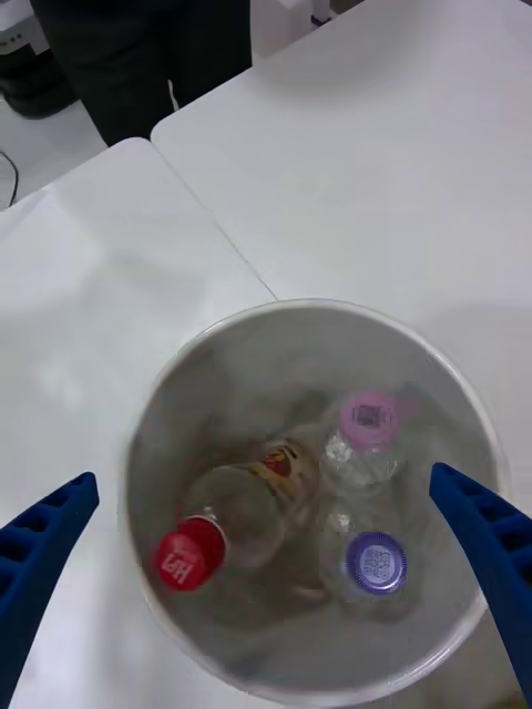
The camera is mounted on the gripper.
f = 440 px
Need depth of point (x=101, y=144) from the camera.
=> 71.7 inches
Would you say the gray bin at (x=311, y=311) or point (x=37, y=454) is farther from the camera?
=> Point (x=37, y=454)
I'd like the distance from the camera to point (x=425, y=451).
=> 11.8 inches
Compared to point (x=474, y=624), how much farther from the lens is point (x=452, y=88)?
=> 17.1 inches
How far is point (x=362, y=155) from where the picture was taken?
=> 23.8 inches
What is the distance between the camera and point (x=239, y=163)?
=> 24.7 inches
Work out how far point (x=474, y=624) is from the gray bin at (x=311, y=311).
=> 7.1 inches
